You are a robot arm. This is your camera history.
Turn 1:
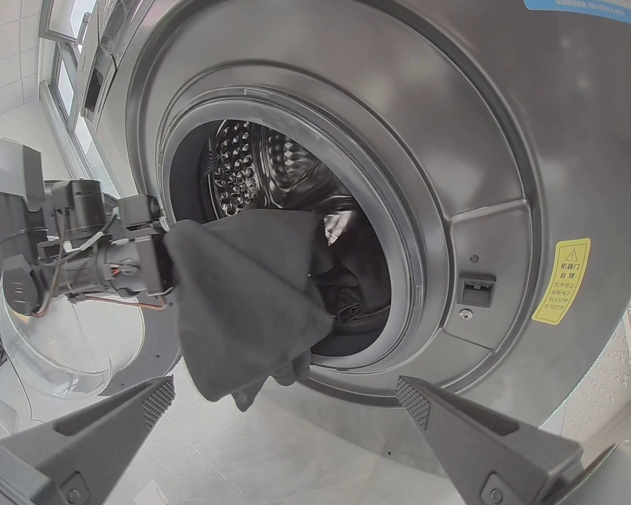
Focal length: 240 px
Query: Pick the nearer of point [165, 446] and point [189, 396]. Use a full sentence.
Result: Of point [165, 446] and point [189, 396], nearest the camera position is point [165, 446].
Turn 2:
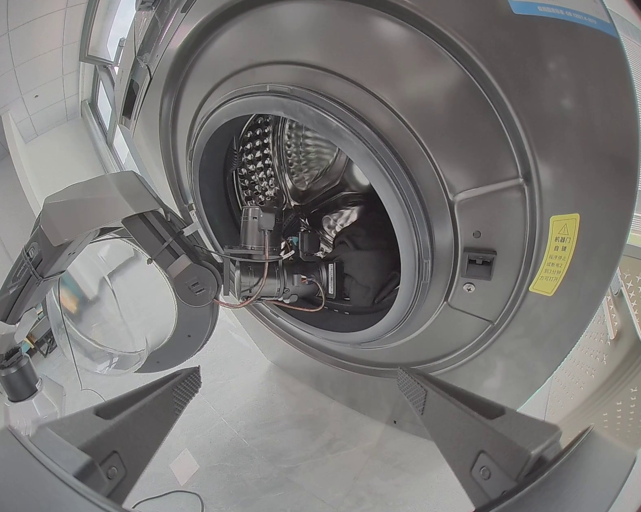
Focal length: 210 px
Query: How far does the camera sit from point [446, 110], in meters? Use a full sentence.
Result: Looking through the camera, point [446, 110] is about 0.089 m away.
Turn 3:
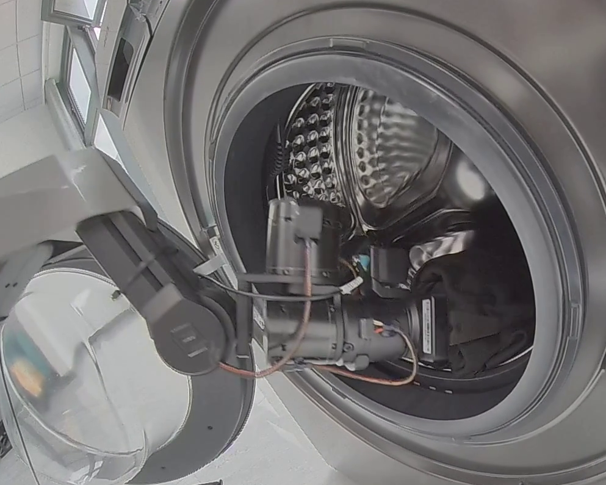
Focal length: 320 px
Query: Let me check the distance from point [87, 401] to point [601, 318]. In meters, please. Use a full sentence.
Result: Between point [87, 401] and point [601, 318], the distance is 0.449 m.
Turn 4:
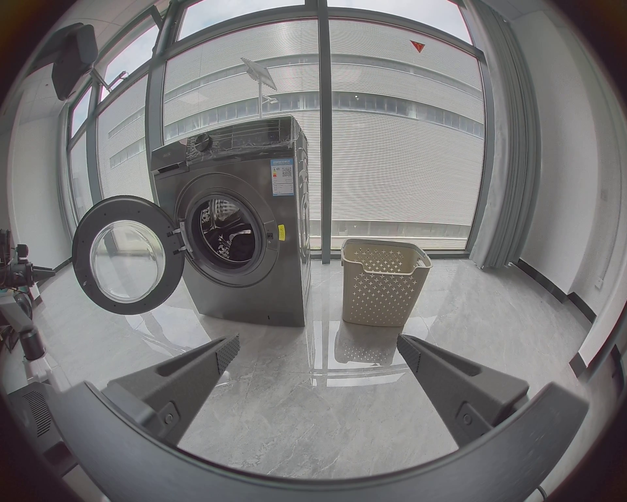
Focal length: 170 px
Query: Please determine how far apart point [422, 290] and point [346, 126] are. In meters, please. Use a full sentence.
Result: The estimated distance from point [346, 126] to point [422, 290] is 1.199 m.
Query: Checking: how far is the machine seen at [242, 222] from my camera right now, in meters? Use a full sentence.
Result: From the viewpoint of this photo, the machine seen at [242, 222] is 0.622 m away.
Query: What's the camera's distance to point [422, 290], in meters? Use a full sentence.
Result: The distance from the camera to point [422, 290] is 0.969 m.
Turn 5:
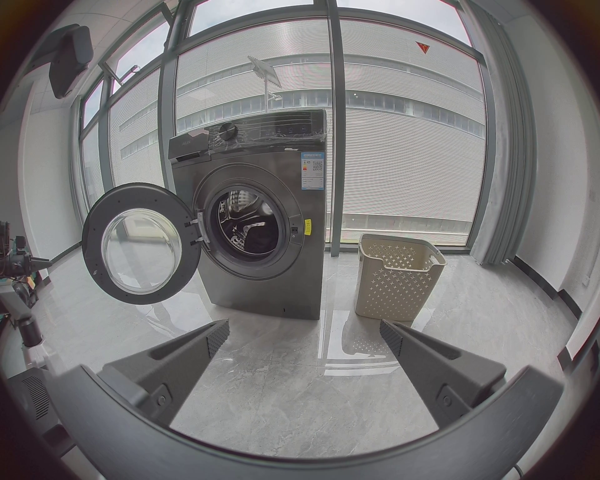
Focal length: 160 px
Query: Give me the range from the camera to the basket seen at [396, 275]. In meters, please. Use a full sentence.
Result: The depth of the basket seen at [396, 275] is 0.583 m.
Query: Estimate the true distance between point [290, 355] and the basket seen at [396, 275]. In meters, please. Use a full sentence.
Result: In the real scene, point [290, 355] and the basket seen at [396, 275] are separated by 0.533 m, point to point.
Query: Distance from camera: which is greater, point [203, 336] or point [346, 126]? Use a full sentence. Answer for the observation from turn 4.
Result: Seen from the camera, of point [203, 336] and point [346, 126] the further one is point [346, 126].
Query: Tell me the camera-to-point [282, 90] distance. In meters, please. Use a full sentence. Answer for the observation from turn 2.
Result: Point [282, 90] appears at a camera distance of 0.126 m.
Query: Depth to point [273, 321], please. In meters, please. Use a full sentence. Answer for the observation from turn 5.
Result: From where the picture was taken, point [273, 321] is about 0.725 m away.
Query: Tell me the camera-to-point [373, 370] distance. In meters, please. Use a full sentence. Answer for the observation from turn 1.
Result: The camera is separated from point [373, 370] by 0.239 m.
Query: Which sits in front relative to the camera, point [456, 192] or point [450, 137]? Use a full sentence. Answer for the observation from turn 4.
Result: Depth-wise, of point [456, 192] and point [450, 137], the nearer is point [450, 137].
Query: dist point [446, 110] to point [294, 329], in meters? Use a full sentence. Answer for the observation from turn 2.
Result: Between point [446, 110] and point [294, 329], the distance is 0.357 m.
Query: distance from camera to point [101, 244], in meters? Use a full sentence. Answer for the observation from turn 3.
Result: The estimated depth of point [101, 244] from the camera is 0.214 m.
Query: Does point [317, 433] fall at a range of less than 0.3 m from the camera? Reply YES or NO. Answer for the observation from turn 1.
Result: NO.
